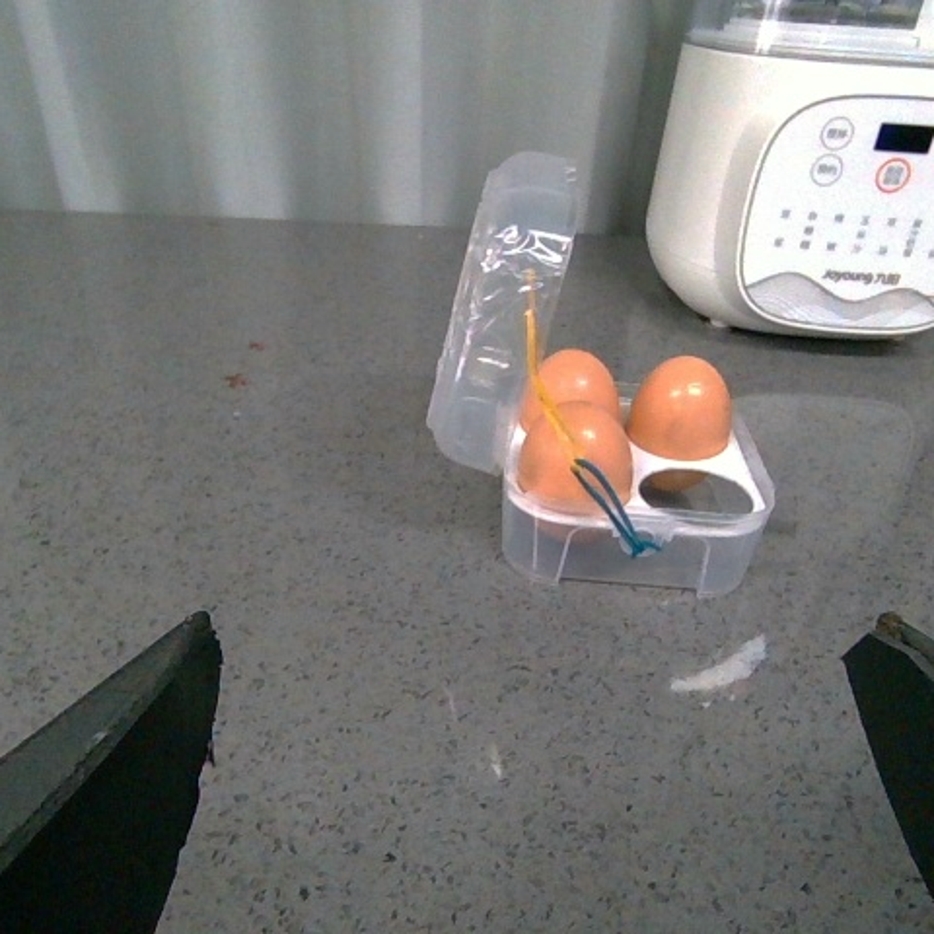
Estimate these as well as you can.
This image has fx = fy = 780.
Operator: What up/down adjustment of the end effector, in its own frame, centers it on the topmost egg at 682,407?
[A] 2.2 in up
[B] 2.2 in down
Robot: B
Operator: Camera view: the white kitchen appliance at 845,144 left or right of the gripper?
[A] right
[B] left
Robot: A
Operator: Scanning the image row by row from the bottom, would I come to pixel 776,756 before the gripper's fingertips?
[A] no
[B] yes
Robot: B
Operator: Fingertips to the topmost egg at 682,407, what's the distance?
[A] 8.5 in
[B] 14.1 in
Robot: A
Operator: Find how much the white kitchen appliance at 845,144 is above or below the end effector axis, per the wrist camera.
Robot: 0.7 in up
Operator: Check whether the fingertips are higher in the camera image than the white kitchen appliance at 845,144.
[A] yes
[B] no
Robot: B
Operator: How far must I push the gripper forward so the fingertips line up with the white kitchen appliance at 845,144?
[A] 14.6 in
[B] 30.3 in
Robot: A
